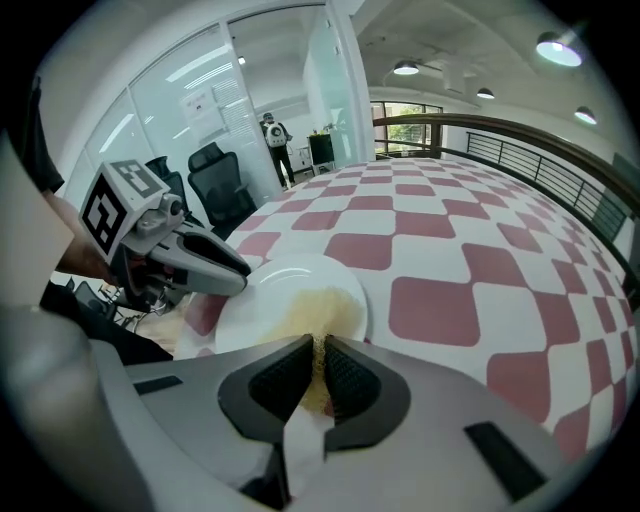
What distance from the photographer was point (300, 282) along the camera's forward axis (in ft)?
0.536

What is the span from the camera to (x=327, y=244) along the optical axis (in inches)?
8.20

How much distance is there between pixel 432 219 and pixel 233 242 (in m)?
0.369

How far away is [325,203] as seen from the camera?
12.21 inches

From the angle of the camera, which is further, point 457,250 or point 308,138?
point 308,138

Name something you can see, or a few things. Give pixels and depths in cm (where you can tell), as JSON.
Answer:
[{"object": "person", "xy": [272, 144]}, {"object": "plate", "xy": [261, 293], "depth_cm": 16.3}, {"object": "sponge", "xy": [318, 301]}]

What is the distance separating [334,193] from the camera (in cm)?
34.4

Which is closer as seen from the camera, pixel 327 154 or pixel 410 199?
pixel 410 199

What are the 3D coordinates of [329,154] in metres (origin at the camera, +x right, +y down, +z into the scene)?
(0.151, -1.765, 2.228)

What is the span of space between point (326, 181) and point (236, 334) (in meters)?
0.450

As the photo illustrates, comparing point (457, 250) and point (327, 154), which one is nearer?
point (457, 250)

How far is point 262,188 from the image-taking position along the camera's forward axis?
55.12 inches

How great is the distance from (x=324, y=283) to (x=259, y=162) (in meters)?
1.541

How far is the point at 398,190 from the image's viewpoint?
0.288 metres

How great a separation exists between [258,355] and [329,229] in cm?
19.7

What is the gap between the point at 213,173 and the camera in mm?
1038

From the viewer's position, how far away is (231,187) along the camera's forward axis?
3.697ft

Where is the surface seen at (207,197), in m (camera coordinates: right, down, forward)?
(-1.032, -0.566, 1.128)
